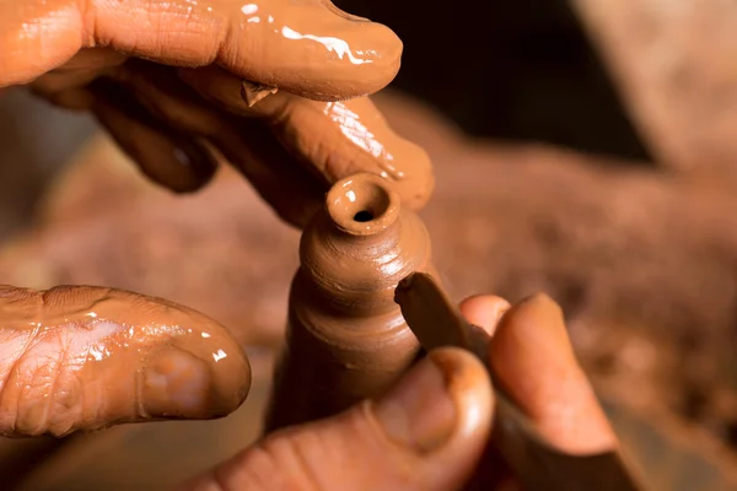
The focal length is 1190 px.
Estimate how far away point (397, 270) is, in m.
0.208
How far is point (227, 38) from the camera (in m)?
0.205
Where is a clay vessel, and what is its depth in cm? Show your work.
Pixel: (349, 302)
Edge pixels: (315, 417), (383, 179)
Span in pixels = √((383 − 315)² + (417 − 179)²) = 248 px
Physical span ≈ 4.5 cm
Distance from the camera = focal length × physical span ÷ span in pixels = 1190 × 4.5 ÷ 248 = 21.6 cm
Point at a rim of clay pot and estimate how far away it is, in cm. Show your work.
Pixel: (362, 204)
Edge pixels: (326, 203), (399, 205)
Span in pixels = √((399 − 326)² + (205 − 203)²) = 73 px
Physical span ≈ 1.3 cm
Distance from the camera = focal length × physical span ÷ span in pixels = 1190 × 1.3 ÷ 73 = 21.2 cm
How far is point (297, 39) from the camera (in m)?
0.204
